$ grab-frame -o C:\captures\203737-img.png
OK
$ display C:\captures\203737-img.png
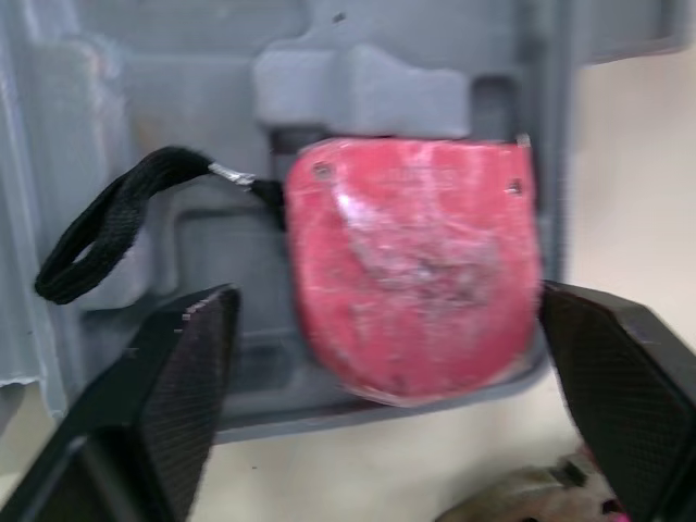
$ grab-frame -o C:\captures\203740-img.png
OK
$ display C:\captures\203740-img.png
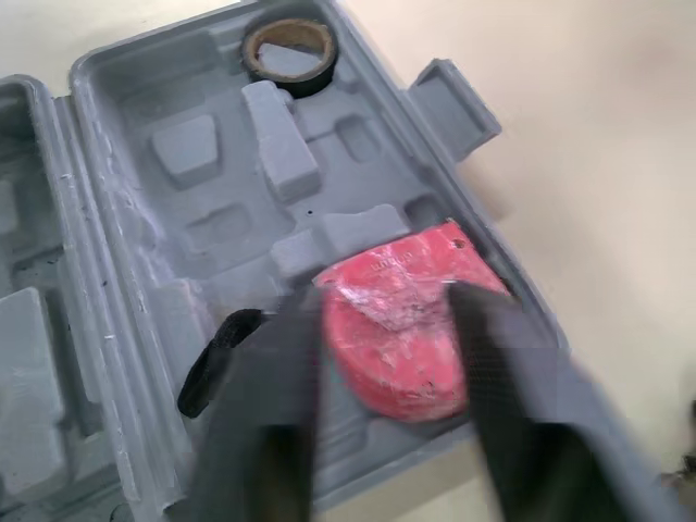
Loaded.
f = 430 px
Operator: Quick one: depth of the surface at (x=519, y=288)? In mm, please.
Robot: Its depth is about 138 millimeters.
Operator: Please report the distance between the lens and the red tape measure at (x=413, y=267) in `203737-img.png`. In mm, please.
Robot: 91 millimeters from the camera.
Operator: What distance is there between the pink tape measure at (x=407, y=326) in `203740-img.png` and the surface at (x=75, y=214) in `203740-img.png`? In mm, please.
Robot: Close to 122 millimeters.
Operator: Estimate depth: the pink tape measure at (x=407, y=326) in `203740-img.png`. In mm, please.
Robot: Depth: 126 millimeters.
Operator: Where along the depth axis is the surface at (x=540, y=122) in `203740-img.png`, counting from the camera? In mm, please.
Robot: Its depth is about 183 millimeters.
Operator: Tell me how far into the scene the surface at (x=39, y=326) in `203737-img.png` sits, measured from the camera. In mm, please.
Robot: It's about 85 millimeters away.
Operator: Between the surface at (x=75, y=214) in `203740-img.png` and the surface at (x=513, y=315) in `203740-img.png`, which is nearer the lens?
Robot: The surface at (x=513, y=315) in `203740-img.png` is nearer.
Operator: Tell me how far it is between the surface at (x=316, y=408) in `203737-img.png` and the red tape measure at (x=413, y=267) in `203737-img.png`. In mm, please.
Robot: Best guess: 40 millimeters.
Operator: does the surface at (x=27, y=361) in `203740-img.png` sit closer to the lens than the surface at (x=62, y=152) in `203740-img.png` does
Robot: Yes.
